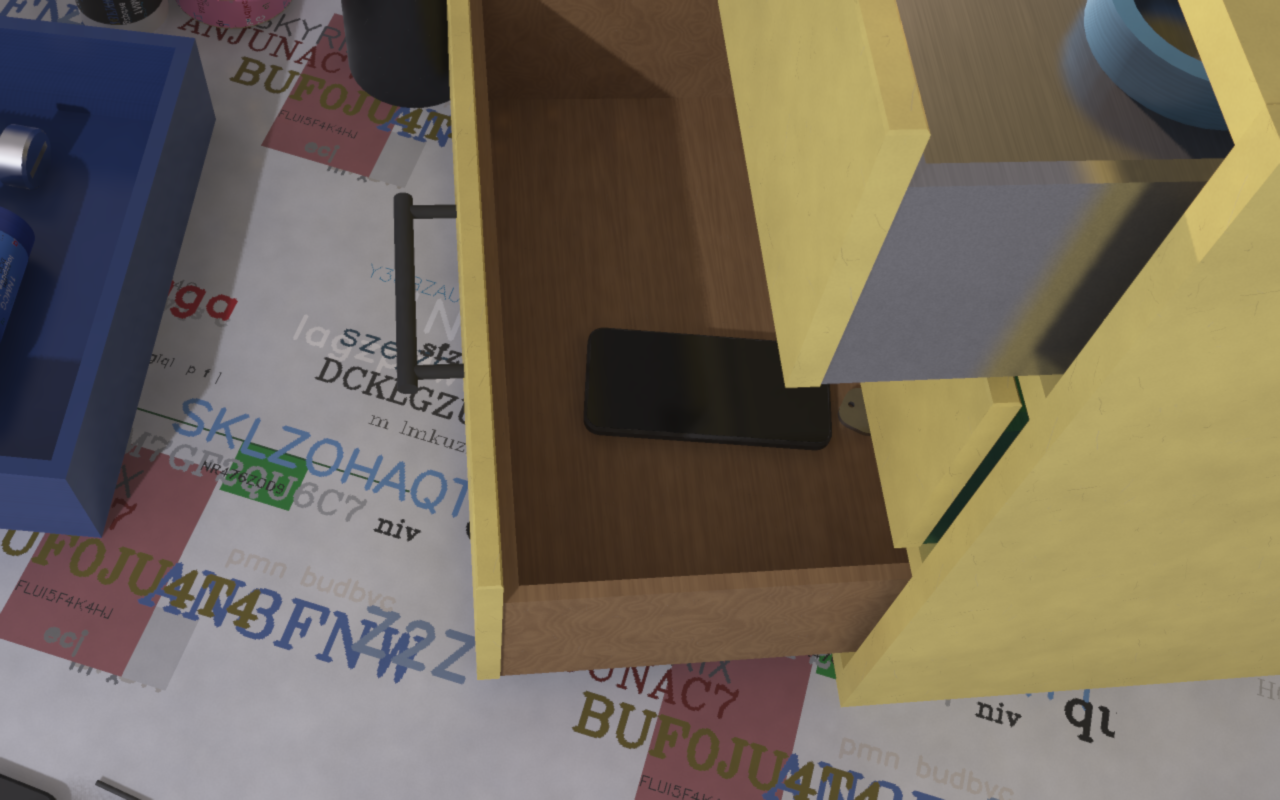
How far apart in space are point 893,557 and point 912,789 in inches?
5.00

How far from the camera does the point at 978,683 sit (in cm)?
73.0

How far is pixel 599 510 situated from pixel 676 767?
0.147 m

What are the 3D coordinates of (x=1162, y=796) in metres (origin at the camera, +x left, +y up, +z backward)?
(-0.284, -0.216, -0.738)

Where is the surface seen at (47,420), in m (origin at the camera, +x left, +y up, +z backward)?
(0.338, -0.012, -0.775)

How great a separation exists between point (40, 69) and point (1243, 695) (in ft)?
2.668

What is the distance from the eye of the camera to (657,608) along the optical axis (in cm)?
64.9

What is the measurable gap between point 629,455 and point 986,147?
0.324m

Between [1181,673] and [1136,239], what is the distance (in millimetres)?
430

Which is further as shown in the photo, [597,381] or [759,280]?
[759,280]

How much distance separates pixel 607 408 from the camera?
78.8 cm

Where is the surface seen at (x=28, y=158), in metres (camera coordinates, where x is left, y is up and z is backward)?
(0.371, 0.147, -0.824)

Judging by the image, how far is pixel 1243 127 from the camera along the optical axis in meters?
0.350

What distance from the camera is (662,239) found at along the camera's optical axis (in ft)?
2.824

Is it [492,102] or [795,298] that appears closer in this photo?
[795,298]

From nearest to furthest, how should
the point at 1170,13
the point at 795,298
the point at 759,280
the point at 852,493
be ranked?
the point at 795,298 → the point at 1170,13 → the point at 852,493 → the point at 759,280

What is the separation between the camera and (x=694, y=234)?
865 millimetres

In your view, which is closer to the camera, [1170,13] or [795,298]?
[795,298]

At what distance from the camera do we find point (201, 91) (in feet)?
2.803

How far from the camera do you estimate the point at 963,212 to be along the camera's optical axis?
38.4 cm

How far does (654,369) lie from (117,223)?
0.348 metres

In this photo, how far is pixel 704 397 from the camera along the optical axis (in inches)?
31.44

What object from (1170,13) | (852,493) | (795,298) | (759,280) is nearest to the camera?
(795,298)
